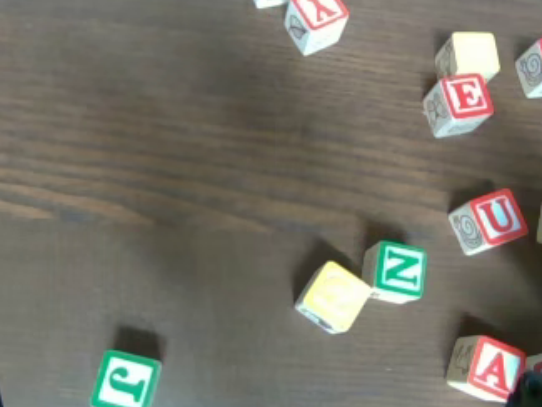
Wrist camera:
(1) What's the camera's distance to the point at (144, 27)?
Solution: 376 millimetres
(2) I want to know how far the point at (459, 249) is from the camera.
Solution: 359 millimetres
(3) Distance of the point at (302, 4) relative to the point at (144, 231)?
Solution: 182 millimetres
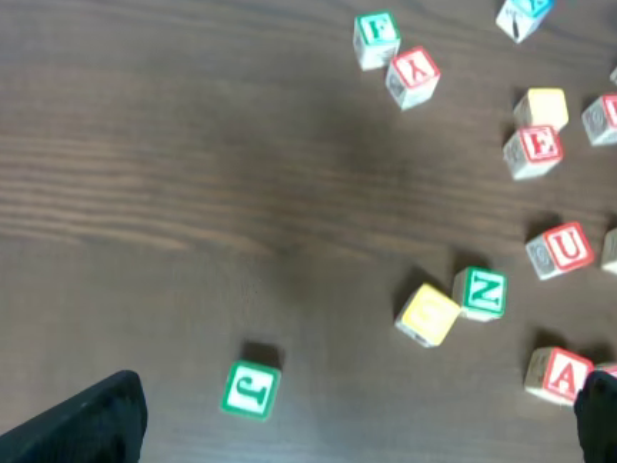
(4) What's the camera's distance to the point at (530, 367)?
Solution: 314 millimetres
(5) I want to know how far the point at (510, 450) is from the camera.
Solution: 303 millimetres
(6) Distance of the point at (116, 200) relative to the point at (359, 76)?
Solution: 215 millimetres
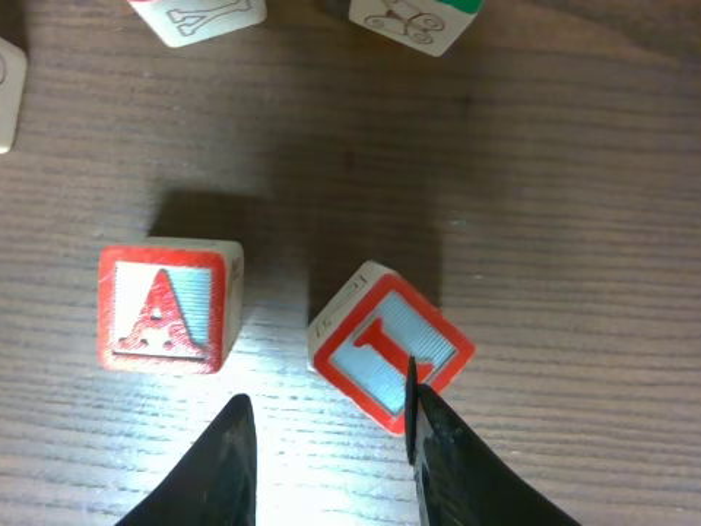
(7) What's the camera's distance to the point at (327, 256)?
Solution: 142 millimetres
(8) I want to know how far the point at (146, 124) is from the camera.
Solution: 133 millimetres
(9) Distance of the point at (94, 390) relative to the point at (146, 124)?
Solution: 82 millimetres
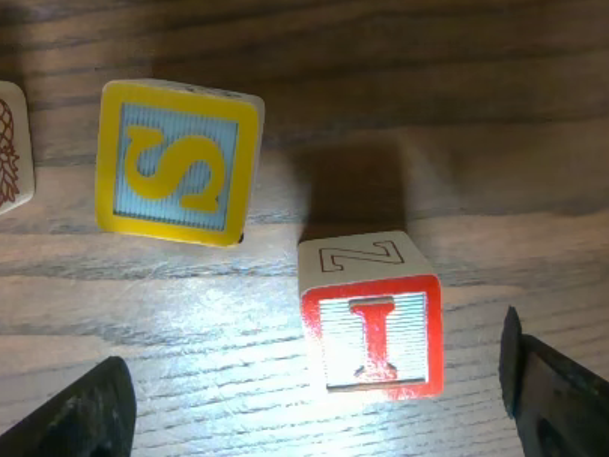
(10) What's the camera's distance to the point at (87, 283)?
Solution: 134 millimetres
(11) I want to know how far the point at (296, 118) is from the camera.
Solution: 123 millimetres
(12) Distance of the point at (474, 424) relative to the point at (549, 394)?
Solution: 82 millimetres
